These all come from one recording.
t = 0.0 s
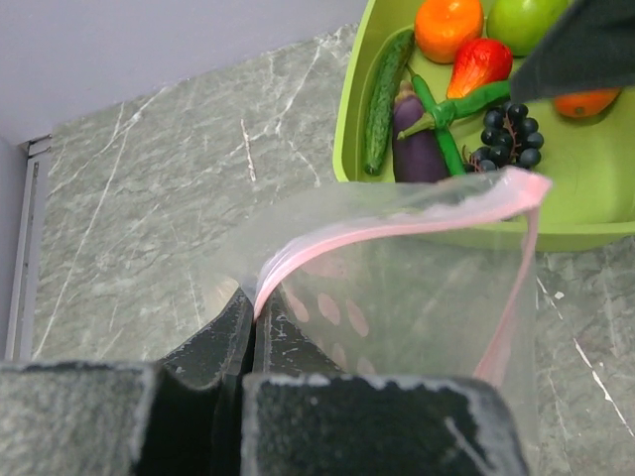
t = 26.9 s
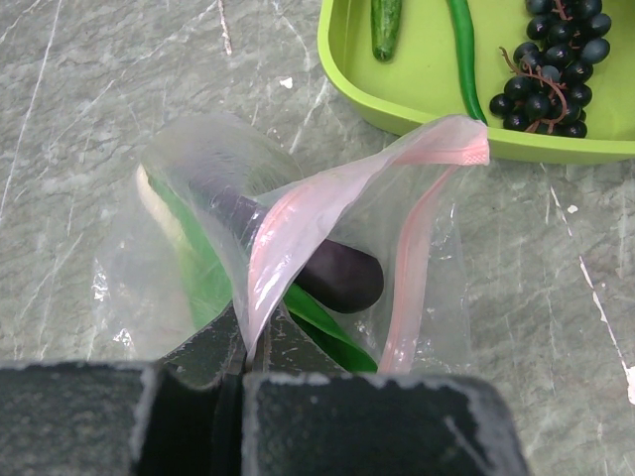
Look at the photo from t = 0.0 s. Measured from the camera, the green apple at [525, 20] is 478 mm away.
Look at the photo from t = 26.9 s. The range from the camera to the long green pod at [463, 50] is 370 mm.
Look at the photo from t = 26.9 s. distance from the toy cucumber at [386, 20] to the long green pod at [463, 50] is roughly 69 mm
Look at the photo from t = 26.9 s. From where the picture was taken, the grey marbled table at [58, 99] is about 406 mm away.
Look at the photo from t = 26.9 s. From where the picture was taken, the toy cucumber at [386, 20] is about 372 mm away.
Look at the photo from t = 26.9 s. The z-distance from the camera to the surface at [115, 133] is 393 mm.
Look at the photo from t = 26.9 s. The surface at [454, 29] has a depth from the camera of 378 mm.
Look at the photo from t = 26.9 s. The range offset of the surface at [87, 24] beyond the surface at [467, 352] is 90 mm.
